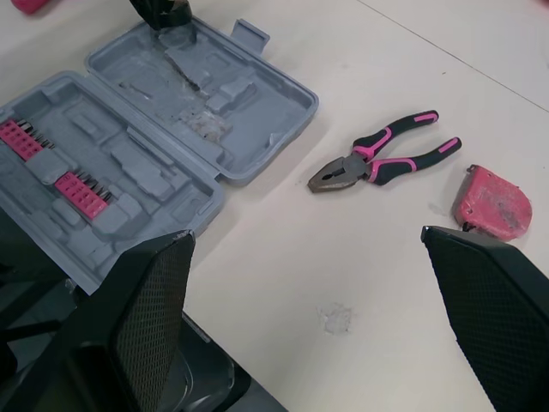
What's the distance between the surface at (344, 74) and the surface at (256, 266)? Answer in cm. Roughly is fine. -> 23 cm.
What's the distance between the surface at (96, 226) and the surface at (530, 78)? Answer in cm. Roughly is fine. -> 48 cm.
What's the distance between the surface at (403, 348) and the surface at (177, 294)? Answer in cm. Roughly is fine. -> 21 cm.
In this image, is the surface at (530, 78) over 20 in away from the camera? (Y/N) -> N.
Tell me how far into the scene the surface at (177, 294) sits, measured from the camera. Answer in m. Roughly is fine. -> 0.09 m.
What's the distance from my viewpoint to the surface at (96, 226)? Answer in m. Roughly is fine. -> 0.24 m.
